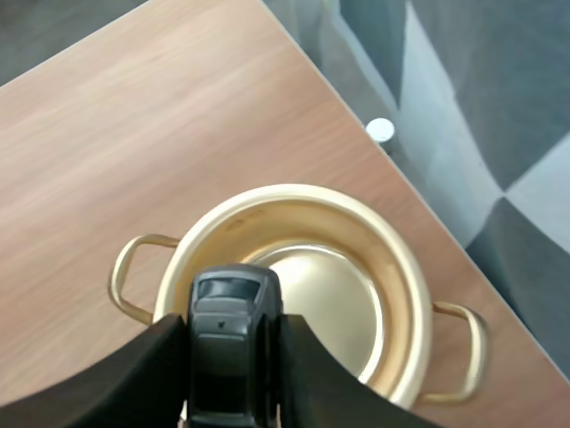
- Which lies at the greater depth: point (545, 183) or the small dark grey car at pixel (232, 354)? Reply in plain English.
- Point (545, 183) is farther.
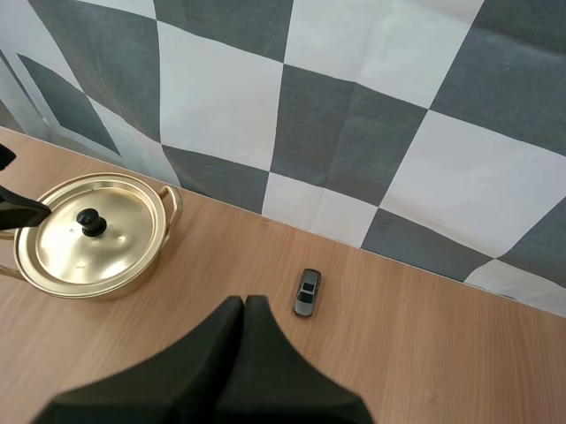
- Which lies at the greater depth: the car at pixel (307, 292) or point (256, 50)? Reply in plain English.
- The car at pixel (307, 292) is farther.
